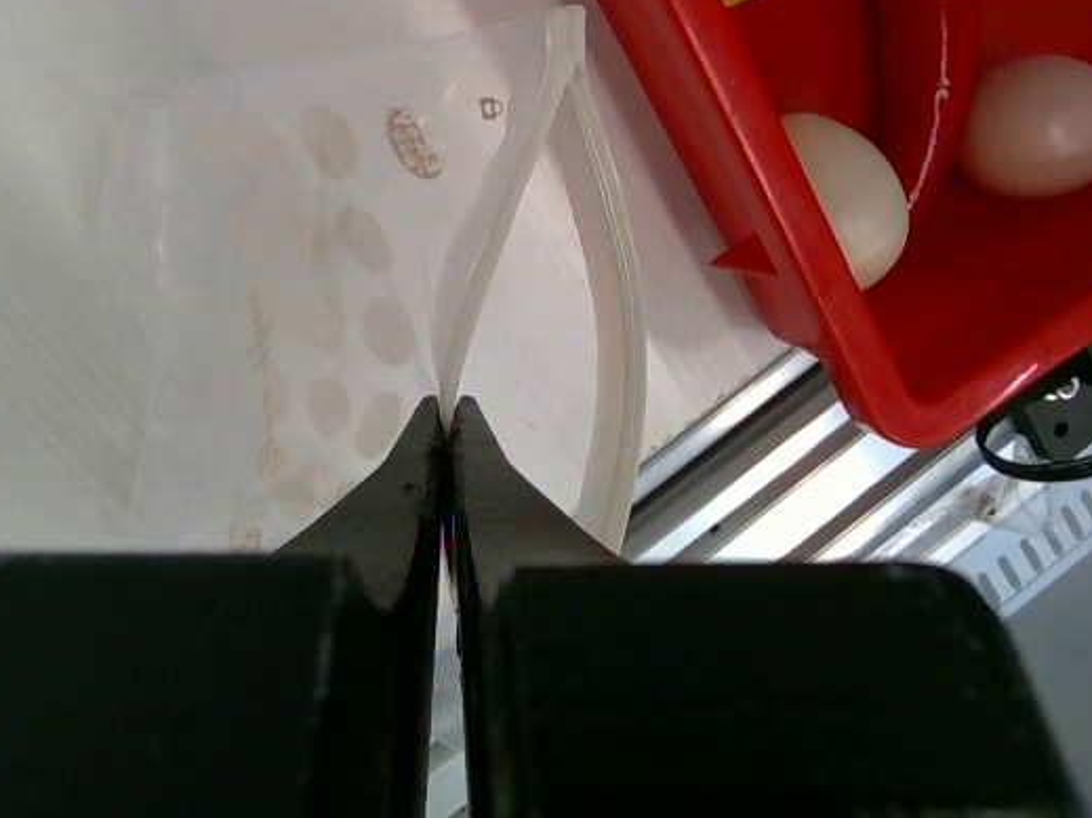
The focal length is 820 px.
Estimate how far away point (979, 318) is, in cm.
25.1
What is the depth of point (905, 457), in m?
0.318
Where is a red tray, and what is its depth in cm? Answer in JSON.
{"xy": [1002, 287], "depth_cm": 25.9}
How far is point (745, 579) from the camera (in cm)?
3.4
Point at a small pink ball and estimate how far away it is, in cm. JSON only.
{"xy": [1044, 125], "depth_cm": 26.1}
